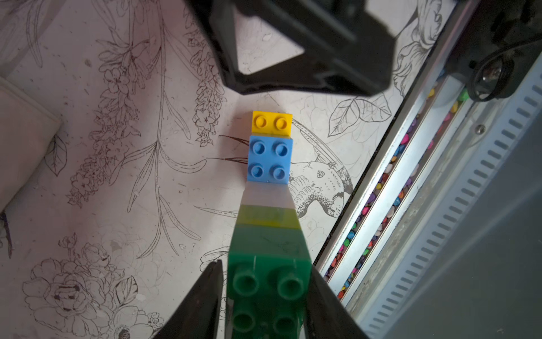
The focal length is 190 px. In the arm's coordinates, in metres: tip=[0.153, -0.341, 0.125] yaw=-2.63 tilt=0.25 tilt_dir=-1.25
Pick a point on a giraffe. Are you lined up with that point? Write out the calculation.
Giraffe: at (270, 160)
Going straight down, the gripper lands at: (262, 274)
Error right in the picture ≈ 0.008 m
Error up in the picture ≈ 0.043 m
Picture right, in the arm's axes = (cos(yaw), sin(yaw)) = (cos(-2.63), sin(-2.63)) = (-0.872, -0.490)
Picture up, in the arm's axes = (-sin(yaw), cos(yaw)) = (0.490, -0.872)
Move = error right × picture right + error up × picture up = 0.008 × (-0.872, -0.490) + 0.043 × (0.490, -0.872) = (0.014, -0.041) m
Goal = tip + move = (0.153, -0.341) + (0.014, -0.041) = (0.167, -0.382) m
Length of the move = √(0.014² + (-0.041)²) = 0.043 m
Lined up (within 0.02 m)? 0.043 ≥ 0.02, so no
